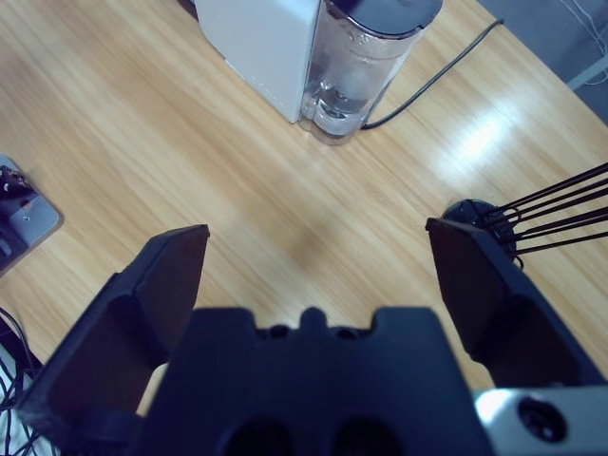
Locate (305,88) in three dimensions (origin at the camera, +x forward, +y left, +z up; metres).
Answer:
(0.308, 0.007, 0.167)

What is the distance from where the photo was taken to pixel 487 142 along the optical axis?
16.46 inches

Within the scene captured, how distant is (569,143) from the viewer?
446 mm

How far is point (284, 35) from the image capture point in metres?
0.259

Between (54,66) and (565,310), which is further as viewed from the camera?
(565,310)

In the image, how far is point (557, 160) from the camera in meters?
0.435

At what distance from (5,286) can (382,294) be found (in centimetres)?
40.6

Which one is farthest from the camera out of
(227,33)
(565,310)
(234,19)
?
(565,310)

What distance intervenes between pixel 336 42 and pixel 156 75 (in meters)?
0.250

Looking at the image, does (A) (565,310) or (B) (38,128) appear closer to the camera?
(B) (38,128)

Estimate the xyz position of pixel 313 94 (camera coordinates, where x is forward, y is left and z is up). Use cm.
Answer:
(30.9, -0.2, 16.1)

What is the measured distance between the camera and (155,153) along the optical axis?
33.2 centimetres

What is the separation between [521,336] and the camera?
0.071 metres

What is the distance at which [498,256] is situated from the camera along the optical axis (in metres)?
0.081

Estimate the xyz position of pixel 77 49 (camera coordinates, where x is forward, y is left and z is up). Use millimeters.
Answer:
(341, 294, 240)

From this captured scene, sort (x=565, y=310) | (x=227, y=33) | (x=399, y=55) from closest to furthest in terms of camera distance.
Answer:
(x=399, y=55) → (x=227, y=33) → (x=565, y=310)

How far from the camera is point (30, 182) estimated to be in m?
0.302

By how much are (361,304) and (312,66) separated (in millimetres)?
262

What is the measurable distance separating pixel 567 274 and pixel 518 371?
0.451m

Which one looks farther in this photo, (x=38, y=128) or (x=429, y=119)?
(x=429, y=119)

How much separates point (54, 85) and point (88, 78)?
0.131 ft

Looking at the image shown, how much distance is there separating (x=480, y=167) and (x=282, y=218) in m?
0.297

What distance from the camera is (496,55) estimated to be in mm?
457
